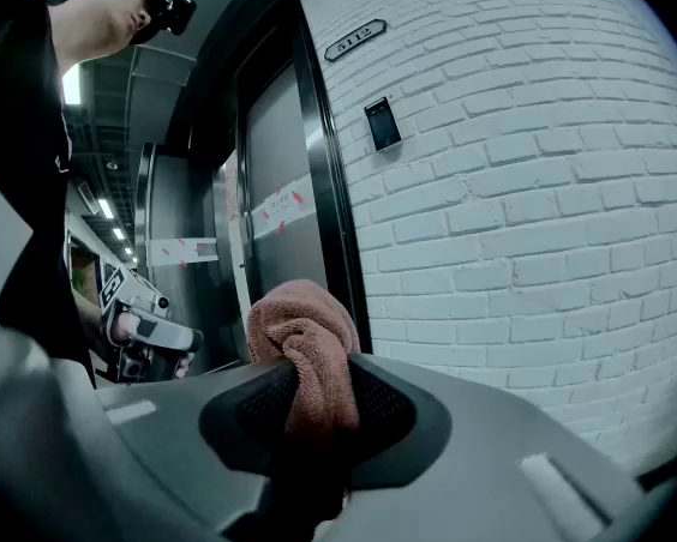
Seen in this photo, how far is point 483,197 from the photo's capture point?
0.309 meters

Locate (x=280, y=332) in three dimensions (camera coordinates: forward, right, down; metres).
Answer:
(0.098, -0.033, 0.035)

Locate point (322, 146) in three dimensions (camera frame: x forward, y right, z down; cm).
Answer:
(47.9, -4.7, -37.3)

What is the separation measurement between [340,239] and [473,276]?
1.093ft

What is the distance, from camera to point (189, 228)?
5.004 feet

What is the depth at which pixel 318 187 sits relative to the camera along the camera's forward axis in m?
0.505

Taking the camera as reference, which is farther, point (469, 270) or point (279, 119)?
point (279, 119)

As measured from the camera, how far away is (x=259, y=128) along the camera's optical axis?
1.043m

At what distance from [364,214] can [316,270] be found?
429 millimetres

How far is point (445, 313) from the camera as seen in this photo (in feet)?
1.264

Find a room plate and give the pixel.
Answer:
[352, 37]

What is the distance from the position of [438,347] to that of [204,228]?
220.7 centimetres

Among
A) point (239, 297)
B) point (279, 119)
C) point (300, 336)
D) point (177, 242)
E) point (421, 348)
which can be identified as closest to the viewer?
point (300, 336)

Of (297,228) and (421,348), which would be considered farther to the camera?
(297,228)

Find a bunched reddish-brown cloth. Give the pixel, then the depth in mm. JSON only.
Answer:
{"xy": [301, 329], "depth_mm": 97}

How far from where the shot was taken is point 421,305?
417 mm

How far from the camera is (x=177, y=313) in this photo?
1.373 m

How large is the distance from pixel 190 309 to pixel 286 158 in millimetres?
1670

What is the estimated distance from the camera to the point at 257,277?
3.913 ft
